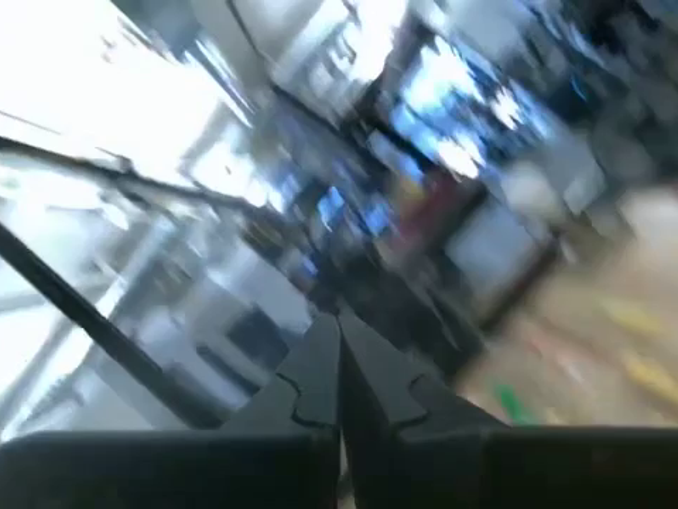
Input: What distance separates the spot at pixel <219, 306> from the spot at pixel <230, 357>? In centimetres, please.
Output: 52 centimetres
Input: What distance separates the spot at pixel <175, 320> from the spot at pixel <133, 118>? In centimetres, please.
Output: 212 centimetres
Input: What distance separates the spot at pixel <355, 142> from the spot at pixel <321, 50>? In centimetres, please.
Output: 369 centimetres
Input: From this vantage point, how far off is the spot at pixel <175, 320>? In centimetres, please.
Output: 443 centimetres
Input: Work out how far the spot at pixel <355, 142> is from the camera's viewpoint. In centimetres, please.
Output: 110 centimetres
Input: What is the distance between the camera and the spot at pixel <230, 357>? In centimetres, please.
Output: 446 centimetres
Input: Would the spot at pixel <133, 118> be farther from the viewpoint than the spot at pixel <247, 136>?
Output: No
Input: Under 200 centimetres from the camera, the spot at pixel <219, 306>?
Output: No
